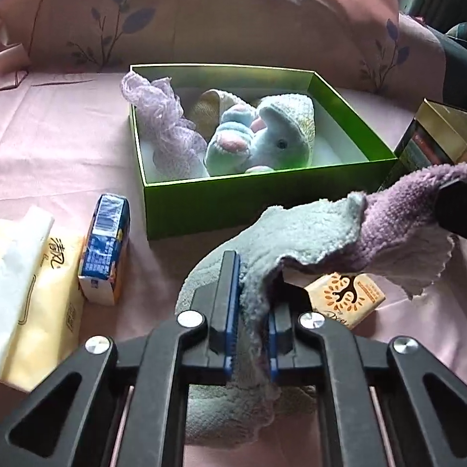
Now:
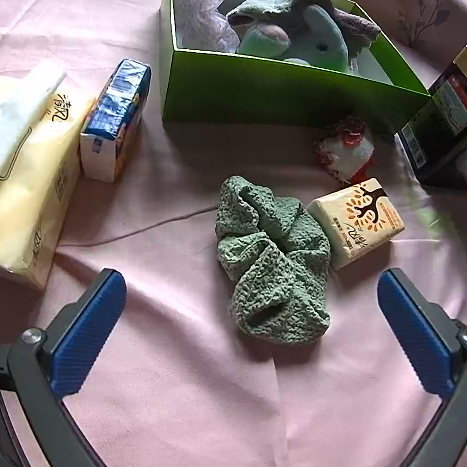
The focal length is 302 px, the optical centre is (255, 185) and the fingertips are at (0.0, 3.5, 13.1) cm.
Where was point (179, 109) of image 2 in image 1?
[160, 230]
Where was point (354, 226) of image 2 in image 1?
[334, 311]
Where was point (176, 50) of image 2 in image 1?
[146, 185]
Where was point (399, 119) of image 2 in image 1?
[370, 186]
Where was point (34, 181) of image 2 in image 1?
[48, 325]
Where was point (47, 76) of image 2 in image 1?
[38, 225]
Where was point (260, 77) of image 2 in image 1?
[228, 192]
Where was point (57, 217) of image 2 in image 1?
[73, 345]
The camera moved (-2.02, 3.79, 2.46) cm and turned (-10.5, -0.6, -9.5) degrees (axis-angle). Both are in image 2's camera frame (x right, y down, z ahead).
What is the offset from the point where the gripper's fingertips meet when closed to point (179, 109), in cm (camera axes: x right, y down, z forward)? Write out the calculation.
Same point in image 1: (160, 230)
Lens distortion: too large to triangulate
Depth ≈ 22.4 cm
Right of the camera ≈ -5.9 cm
Down from the camera ≈ -5.9 cm
Offset = (right, down, depth) - fingertips = (-5.9, -5.9, 22.4) - (0.0, 3.5, 13.1) = (-5.9, -9.4, 9.3) cm
Between the fingers? no
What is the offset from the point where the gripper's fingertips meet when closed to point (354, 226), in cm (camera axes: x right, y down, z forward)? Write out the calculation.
Same point in image 1: (334, 311)
Lens distortion: large, but it mostly cancels out here
With the camera's turn undone = (334, 311) rotated by (10.5, 0.6, 9.5) degrees = (316, 261)
Disparity in x = 316 - 354 = -38 px
Pixels from centre = 316 - 255 = 61 px
Depth = (focal length · move right - pixels from centre · move ahead) / disparity = (302 · (-2.02) - 61 · 2.46) / (-38) = (-610.04 - 150.06) / (-38) = -760.1 / (-38) = 20.0 cm
Right of the camera ≈ 6.9 cm
Down from the camera ≈ 2.8 cm
Offset = (right, down, depth) - fingertips = (6.9, 2.8, 20.0) - (0.0, 3.5, 13.1) = (6.9, -0.7, 6.9) cm
Between the fingers? no
